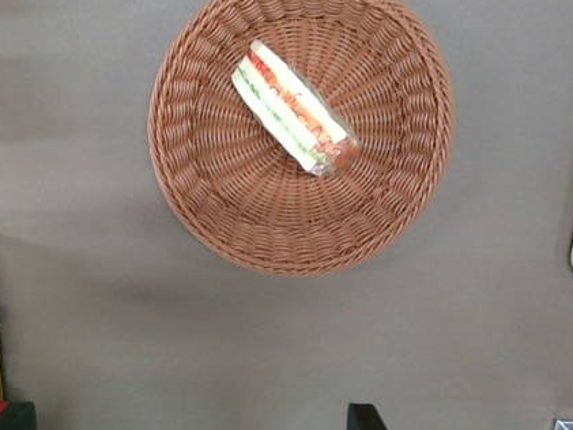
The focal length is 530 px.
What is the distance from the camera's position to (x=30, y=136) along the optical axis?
558 millimetres

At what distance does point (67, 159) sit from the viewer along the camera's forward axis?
56.7cm

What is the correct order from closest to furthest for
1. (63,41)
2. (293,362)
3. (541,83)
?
(63,41) → (541,83) → (293,362)

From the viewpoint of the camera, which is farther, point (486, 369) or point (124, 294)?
point (486, 369)

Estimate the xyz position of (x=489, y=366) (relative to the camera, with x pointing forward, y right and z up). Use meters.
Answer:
(0.659, 0.246, -0.186)

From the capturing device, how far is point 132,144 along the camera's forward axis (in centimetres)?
56.8

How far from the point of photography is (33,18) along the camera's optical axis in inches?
20.87

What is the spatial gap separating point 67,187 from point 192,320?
0.212 meters

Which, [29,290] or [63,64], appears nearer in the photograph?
[63,64]

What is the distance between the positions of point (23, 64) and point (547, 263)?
62.0 centimetres

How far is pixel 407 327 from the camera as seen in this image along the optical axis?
0.640 m

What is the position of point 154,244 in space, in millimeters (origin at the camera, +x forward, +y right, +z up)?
(596, -152, -34)

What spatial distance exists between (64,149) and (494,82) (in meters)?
0.463

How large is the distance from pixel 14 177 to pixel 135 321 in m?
0.217

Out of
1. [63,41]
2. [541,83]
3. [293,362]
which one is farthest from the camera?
[293,362]

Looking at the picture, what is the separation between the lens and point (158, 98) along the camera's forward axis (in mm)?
506

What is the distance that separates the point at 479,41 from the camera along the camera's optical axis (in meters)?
0.565

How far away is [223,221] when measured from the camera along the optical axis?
56.7 centimetres

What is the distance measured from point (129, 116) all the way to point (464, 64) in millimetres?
354

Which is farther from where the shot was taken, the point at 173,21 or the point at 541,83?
the point at 541,83

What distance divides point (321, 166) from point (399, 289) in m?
0.237

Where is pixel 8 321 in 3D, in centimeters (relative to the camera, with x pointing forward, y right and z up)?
(60.9, -33.9, -13.0)

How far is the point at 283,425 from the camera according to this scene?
2.182 feet
